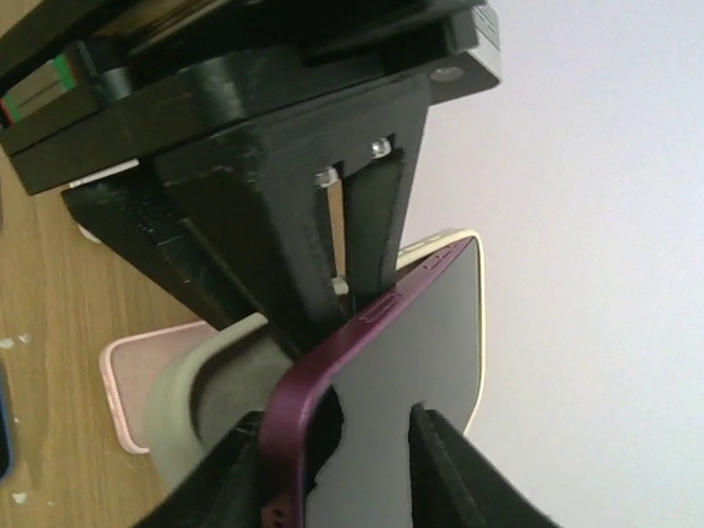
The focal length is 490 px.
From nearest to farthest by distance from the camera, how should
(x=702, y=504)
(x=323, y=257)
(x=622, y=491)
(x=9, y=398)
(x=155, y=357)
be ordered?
1. (x=323, y=257)
2. (x=9, y=398)
3. (x=155, y=357)
4. (x=702, y=504)
5. (x=622, y=491)

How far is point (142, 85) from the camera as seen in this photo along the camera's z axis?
0.079 m

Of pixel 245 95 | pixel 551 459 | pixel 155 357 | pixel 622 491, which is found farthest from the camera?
pixel 551 459

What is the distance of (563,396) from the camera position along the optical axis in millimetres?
481

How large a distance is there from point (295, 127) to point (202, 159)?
0.050 ft

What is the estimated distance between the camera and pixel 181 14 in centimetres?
6.9

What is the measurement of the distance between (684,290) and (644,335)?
2.00 inches

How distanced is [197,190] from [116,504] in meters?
0.295

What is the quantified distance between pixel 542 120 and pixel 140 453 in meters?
0.465

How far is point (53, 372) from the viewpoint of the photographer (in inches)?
11.23

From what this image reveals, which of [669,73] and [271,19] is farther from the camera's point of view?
[669,73]

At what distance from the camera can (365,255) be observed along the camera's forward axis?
118 mm

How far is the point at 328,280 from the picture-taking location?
0.308ft

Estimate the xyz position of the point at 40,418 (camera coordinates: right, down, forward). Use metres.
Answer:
(-0.179, 0.089, 0.273)

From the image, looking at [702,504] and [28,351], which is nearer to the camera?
[28,351]

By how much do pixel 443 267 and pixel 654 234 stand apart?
0.380 metres

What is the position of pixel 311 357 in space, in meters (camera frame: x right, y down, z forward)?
(-0.007, 0.016, 0.081)

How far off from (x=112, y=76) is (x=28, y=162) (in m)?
0.033

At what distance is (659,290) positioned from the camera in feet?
1.431

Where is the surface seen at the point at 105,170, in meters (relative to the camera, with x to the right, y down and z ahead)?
(-0.042, -0.016, 0.083)

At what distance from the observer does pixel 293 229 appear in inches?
3.17

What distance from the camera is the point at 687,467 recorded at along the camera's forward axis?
42.2 cm
